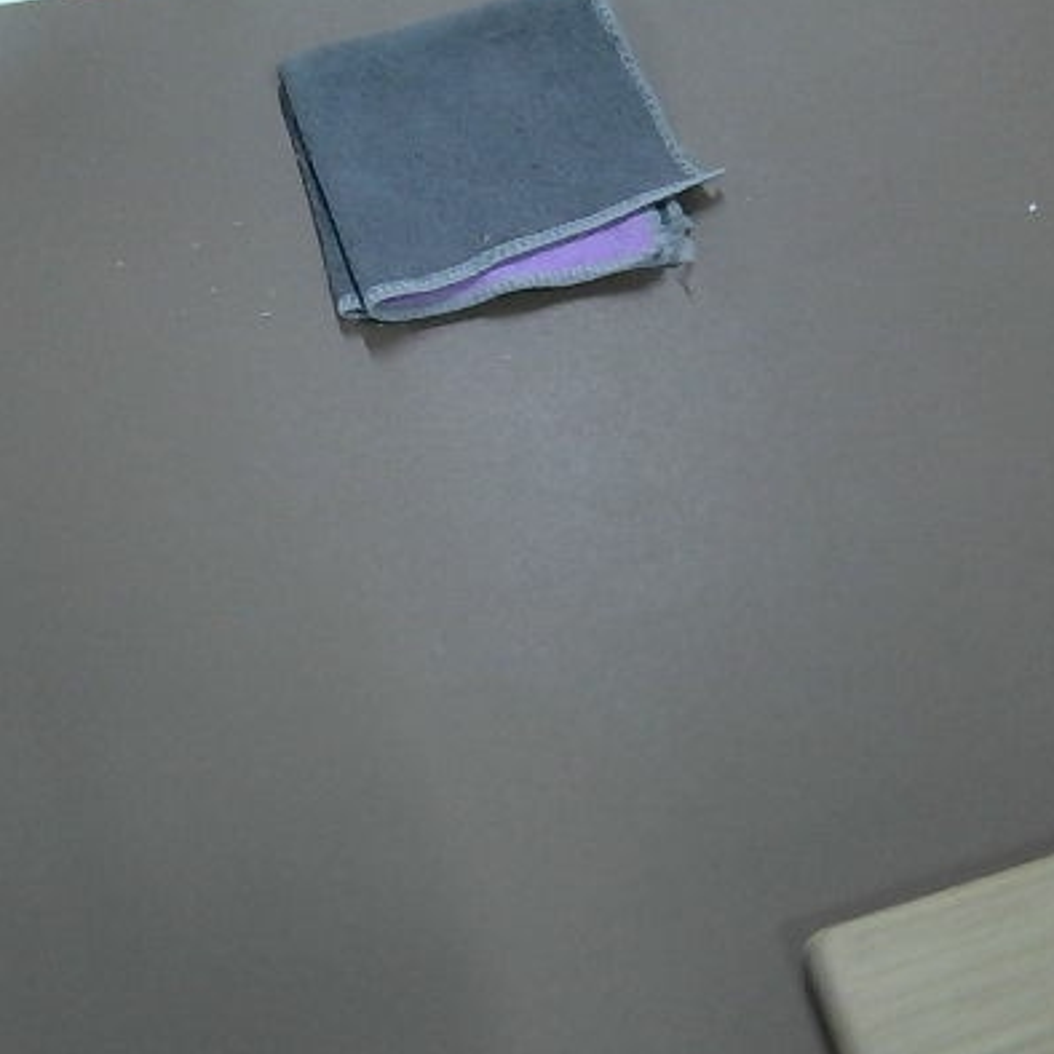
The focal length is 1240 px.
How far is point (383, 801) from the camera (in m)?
0.353
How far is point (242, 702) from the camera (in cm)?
36.6
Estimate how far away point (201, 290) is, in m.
0.426
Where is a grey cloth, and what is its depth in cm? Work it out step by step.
Pixel: (474, 127)
Edges: (312, 218), (666, 123)
Size in pixels = sqrt((666 - 312)^2 + (218 - 123)^2) = 367 px
Physical size: about 13.0 cm
Depth = focal length * physical size / size in pixels = 1240 * 13.0 / 367 = 43.9 cm
